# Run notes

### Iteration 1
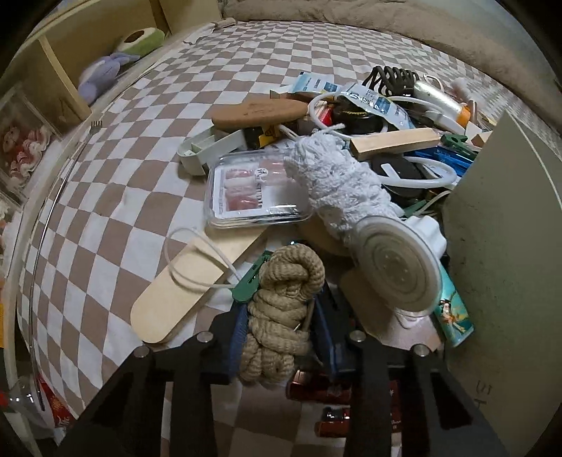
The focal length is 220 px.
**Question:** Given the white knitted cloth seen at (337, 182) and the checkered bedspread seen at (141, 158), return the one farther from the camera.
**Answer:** I'd go with the checkered bedspread.

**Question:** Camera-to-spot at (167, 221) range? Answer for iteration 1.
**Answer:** Somewhere near 145 millimetres.

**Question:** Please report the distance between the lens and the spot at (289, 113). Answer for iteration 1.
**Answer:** It's 157 millimetres away.


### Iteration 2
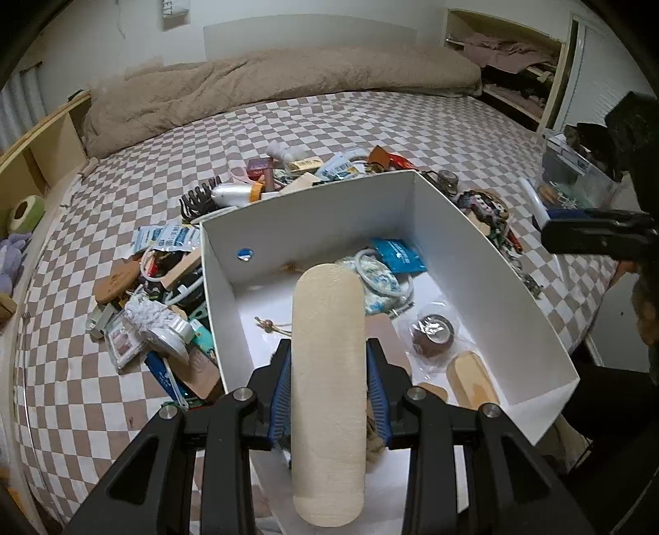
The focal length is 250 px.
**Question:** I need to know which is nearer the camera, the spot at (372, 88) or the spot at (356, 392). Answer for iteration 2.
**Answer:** That would be the spot at (356, 392).

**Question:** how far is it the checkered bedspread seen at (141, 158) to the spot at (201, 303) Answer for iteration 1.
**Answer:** Roughly 176 millimetres in a straight line.

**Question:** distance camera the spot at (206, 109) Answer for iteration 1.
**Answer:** 216 millimetres from the camera.

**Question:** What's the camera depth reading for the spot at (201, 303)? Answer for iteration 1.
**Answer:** It's 120 millimetres away.

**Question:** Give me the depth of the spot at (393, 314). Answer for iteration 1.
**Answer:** Approximately 105 millimetres.

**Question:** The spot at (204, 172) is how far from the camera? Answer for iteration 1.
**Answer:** It's roughly 157 millimetres from the lens.

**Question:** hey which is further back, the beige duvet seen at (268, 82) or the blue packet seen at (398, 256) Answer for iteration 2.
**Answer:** The beige duvet, I'd say.

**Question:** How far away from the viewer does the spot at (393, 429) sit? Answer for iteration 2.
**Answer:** That's 65 millimetres.

